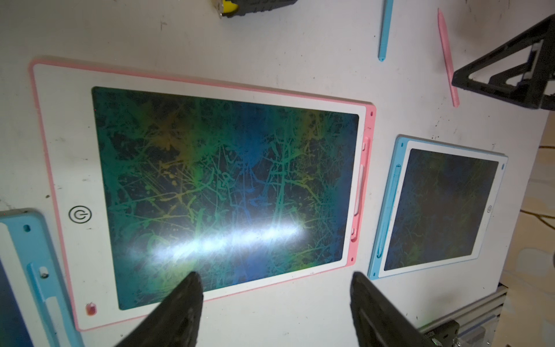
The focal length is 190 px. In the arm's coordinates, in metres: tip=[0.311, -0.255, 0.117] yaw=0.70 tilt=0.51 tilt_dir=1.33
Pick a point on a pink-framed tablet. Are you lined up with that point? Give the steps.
Pink-framed tablet: at (211, 178)
Where the gripper would land: (233, 211)
Offset right in the image: about -0.018 m
Offset up in the image: about 0.031 m
Image right, in the arm's axes = (cos(yaw), sin(yaw)) = (cos(0.70), sin(0.70)) = (0.765, 0.644)
Image up, in the arm's axes = (-sin(yaw), cos(yaw)) = (-0.644, 0.765)
Move = offset right * image right + offset up * image up = -0.018 * (0.765, 0.644) + 0.031 * (-0.644, 0.765) = (-0.034, 0.012) m
New position = tip + move = (0.311, -0.255) + (-0.034, 0.012) = (0.277, -0.243) m
Distance to move = sqrt((-0.034)^2 + 0.012^2) = 0.036 m
Lined up (within 0.02 m)? 0.036 >= 0.02, so no
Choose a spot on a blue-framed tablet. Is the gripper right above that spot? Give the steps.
Blue-framed tablet: at (444, 180)
Where the gripper would land: (233, 211)
Offset right in the image: about 0.315 m
Offset up in the image: about 0.001 m
Image right, in the arm's axes = (cos(yaw), sin(yaw)) = (cos(0.70), sin(0.70)) = (0.765, 0.644)
Image up, in the arm's axes = (-sin(yaw), cos(yaw)) = (-0.644, 0.765)
Move = offset right * image right + offset up * image up = 0.315 * (0.765, 0.644) + 0.001 * (-0.644, 0.765) = (0.240, 0.204) m
New position = tip + move = (0.311, -0.255) + (0.240, 0.204) = (0.551, -0.051) m
Distance to move = sqrt(0.240^2 + 0.204^2) = 0.315 m
Lined up (within 0.02 m)? 0.315 >= 0.02, so no
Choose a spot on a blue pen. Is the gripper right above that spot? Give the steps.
Blue pen: at (384, 34)
Where the gripper would land: (233, 211)
Offset right in the image: about 0.167 m
Offset up in the image: about 0.166 m
Image right, in the arm's axes = (cos(yaw), sin(yaw)) = (cos(0.70), sin(0.70)) = (0.765, 0.644)
Image up, in the arm's axes = (-sin(yaw), cos(yaw)) = (-0.644, 0.765)
Move = offset right * image right + offset up * image up = 0.167 * (0.765, 0.644) + 0.166 * (-0.644, 0.765) = (0.021, 0.235) m
New position = tip + move = (0.311, -0.255) + (0.021, 0.235) = (0.332, -0.020) m
Distance to move = sqrt(0.021^2 + 0.235^2) = 0.236 m
Lined up (within 0.02 m)? 0.236 >= 0.02, so no
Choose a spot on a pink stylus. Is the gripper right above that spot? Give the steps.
Pink stylus: at (444, 35)
Where the gripper would land: (233, 211)
Offset right in the image: about 0.270 m
Offset up in the image: about 0.181 m
Image right, in the arm's axes = (cos(yaw), sin(yaw)) = (cos(0.70), sin(0.70)) = (0.765, 0.644)
Image up, in the arm's axes = (-sin(yaw), cos(yaw)) = (-0.644, 0.765)
Move = offset right * image right + offset up * image up = 0.270 * (0.765, 0.644) + 0.181 * (-0.644, 0.765) = (0.090, 0.312) m
New position = tip + move = (0.311, -0.255) + (0.090, 0.312) = (0.401, 0.057) m
Distance to move = sqrt(0.090^2 + 0.312^2) = 0.325 m
Lined up (within 0.02 m)? 0.325 >= 0.02, so no
